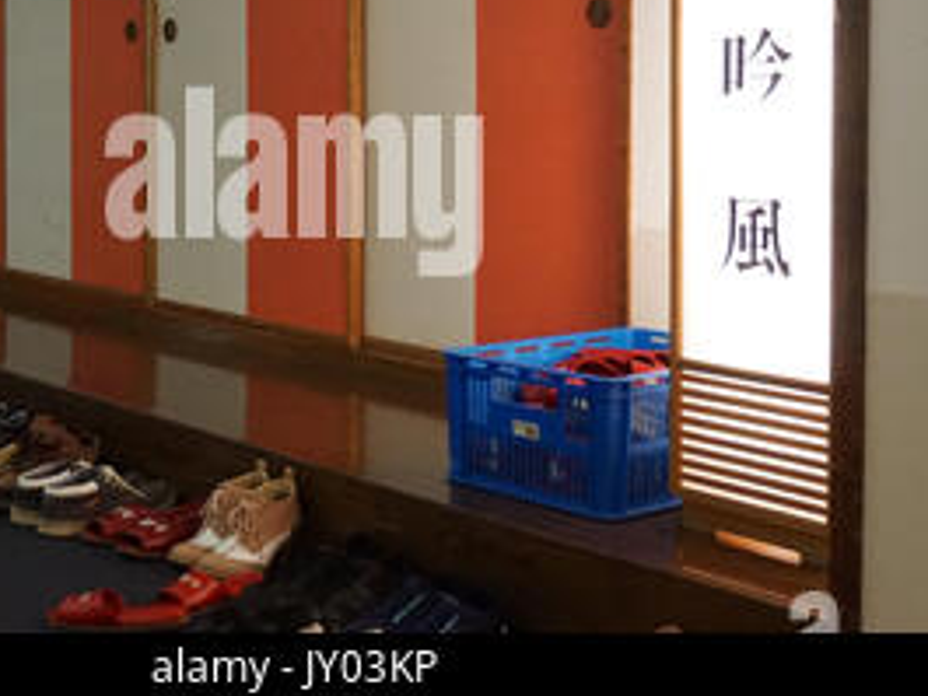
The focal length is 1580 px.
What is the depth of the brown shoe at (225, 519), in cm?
299.5
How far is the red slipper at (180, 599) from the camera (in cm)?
273.8
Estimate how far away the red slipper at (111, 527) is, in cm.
318.4
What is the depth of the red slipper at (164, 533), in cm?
311.7
